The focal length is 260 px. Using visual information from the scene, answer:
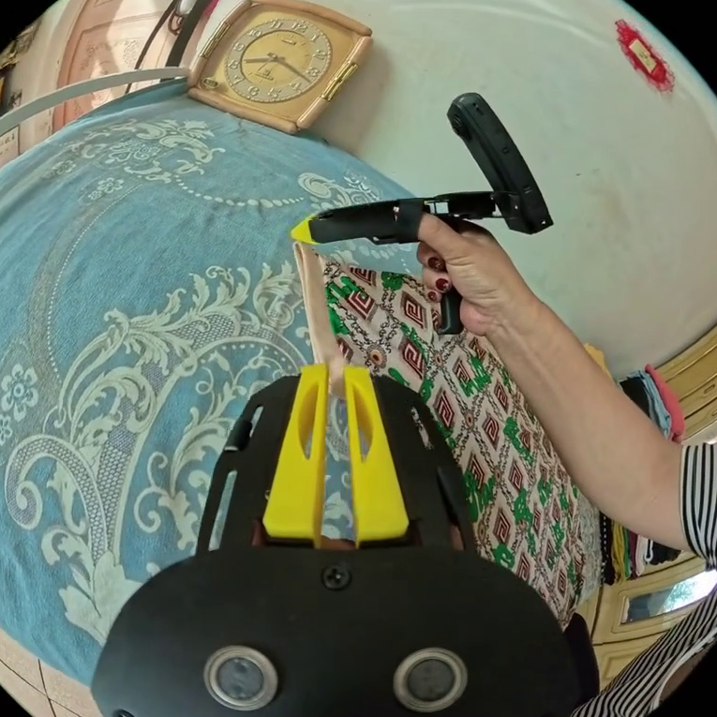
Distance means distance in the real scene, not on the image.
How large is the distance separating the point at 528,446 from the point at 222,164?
36.68 inches

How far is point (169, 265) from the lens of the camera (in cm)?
26.8

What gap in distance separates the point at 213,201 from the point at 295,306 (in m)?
0.255

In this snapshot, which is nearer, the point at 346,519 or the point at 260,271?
the point at 346,519

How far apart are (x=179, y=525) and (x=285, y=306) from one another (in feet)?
0.923

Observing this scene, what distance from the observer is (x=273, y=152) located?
1.848 feet

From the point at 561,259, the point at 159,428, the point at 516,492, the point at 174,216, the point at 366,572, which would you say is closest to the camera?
the point at 366,572

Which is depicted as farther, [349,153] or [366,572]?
[349,153]

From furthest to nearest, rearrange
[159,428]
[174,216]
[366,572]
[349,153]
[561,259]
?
[561,259] → [349,153] → [174,216] → [159,428] → [366,572]

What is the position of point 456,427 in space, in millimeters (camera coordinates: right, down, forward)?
(165, 113, 413)

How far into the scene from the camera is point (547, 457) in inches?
22.36

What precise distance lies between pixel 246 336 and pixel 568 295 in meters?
1.569

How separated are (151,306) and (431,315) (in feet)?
1.519

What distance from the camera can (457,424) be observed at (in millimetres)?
420

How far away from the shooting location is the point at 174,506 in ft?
0.539

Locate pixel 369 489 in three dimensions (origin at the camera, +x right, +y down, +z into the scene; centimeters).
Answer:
(0.4, 3.7, 6.9)

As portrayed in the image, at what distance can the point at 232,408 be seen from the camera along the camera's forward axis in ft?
0.782

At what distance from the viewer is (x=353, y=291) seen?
42.4 centimetres

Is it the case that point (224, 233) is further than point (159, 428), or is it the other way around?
point (224, 233)

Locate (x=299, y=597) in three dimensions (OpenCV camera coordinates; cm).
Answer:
(-1.1, 4.9, 3.9)

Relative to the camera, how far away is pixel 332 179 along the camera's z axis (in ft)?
2.077

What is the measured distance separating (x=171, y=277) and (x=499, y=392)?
0.644m

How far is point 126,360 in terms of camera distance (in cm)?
19.5
